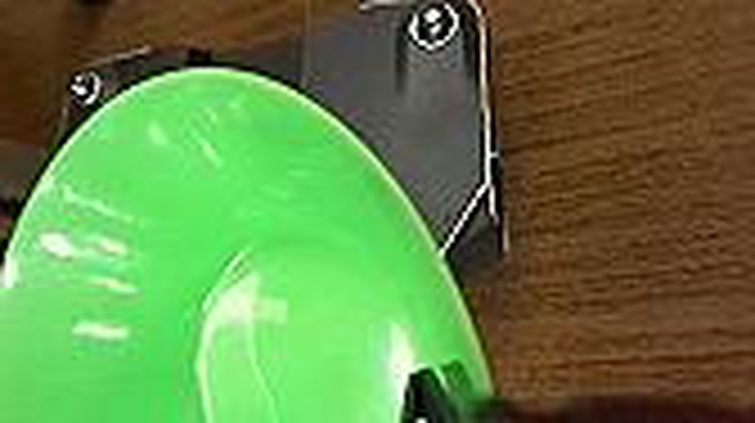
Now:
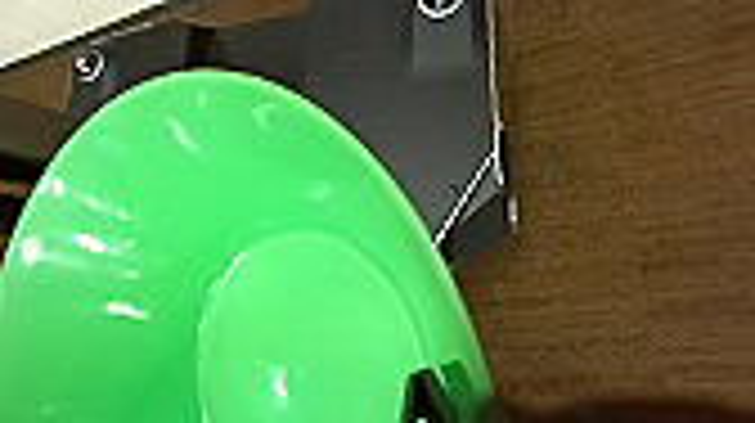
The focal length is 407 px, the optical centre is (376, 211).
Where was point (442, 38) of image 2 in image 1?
[434, 67]
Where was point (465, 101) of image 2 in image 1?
[457, 130]
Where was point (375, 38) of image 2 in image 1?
[369, 65]
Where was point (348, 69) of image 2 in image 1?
[341, 96]
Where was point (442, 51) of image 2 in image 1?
[435, 80]
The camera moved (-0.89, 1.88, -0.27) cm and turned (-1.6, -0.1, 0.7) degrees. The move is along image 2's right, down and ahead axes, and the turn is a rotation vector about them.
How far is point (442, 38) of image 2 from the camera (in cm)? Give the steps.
In image 1: (434, 67)
Lens distortion: small
Without the rotation = (434, 67) rotated by (1.6, 0.1, -0.7) degrees = (433, 53)
Parallax in y = 53 - 38 = 15 px
Pixels from centre = 53 - 211 = -158 px
Depth = (focal length × move down - pixels from centre × move ahead) / parallax = (407 × 1.88 - (-158) × (-0.27)) / 15 = (765.16 - 42.66) / 15 = 722.5 / 15 = 48.2 cm
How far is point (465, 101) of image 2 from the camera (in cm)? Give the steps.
In image 1: (457, 130)
Lens distortion: small
Without the rotation = (457, 130) rotated by (1.6, 0.1, -0.7) degrees = (457, 117)
Parallax in y = 117 - 101 = 16 px
Pixels from centre = 117 - 211 = -94 px
Depth = (focal length × move down - pixels from centre × move ahead) / parallax = (407 × 1.88 - (-94) × (-0.27)) / 16 = (765.16 - 25.38) / 16 = 739.78 / 16 = 46.2 cm
